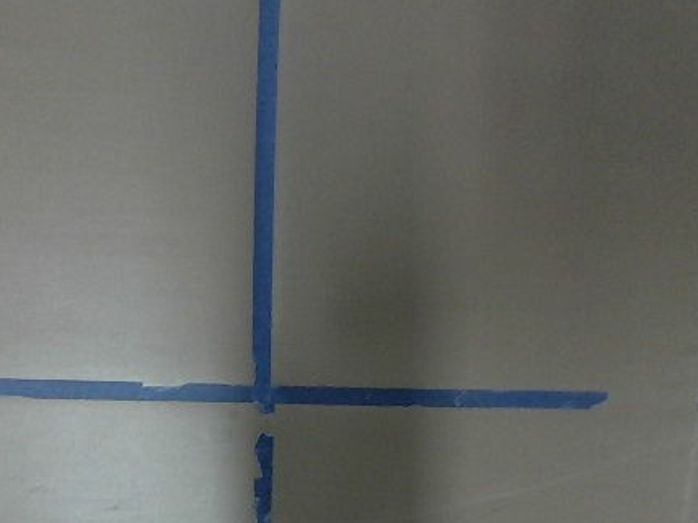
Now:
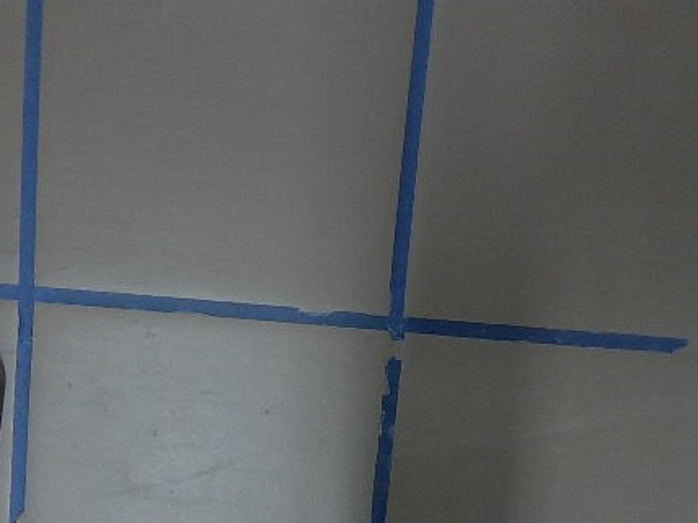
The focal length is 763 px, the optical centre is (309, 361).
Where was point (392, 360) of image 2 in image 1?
[262, 438]
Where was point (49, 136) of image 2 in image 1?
out of view
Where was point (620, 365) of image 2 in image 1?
[532, 427]
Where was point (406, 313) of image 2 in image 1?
[274, 381]
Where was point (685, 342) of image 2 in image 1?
[605, 396]
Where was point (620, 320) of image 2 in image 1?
[529, 374]
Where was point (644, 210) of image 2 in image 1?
[551, 245]
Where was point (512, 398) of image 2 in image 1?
[408, 472]
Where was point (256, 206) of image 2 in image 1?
[78, 262]
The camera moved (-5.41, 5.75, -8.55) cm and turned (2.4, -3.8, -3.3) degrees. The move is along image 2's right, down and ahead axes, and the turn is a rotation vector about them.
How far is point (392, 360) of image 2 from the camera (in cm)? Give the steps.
Match in image 1: (262, 438)
Lens distortion: small
With the camera's turn undone = (262, 438) rotated by (-2.4, 3.8, 3.3) degrees = (307, 469)
Disparity in y = 469 - 360 = 109 px
Pixels from centre = 469 - 361 = 108 px
Depth = (focal length · move down - pixels from centre · move ahead) / disparity = (763 · 5.75 - 108 · (-8.55)) / 109 = (4387.25 - (-923.4)) / 109 = 5310.65 / 109 = 48.7 cm
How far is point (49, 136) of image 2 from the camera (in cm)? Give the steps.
Match in image 1: out of view, so can't triangulate
Depth by eye ≈ 46.7 cm
